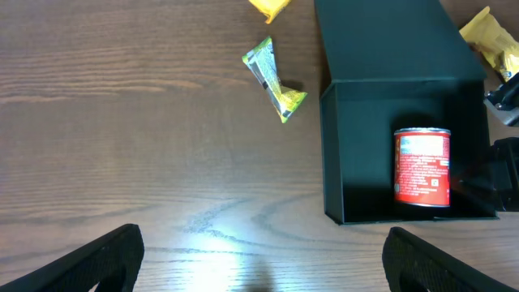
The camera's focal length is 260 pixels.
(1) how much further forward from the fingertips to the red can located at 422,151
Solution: 23.5 cm
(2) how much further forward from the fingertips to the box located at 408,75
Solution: 26.9 cm
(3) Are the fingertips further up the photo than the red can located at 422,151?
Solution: no
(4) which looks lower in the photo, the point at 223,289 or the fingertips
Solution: the point at 223,289
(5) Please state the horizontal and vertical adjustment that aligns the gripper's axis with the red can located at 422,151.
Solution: right by 21.1 cm, then down by 8.4 cm
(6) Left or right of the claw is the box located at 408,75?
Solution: right
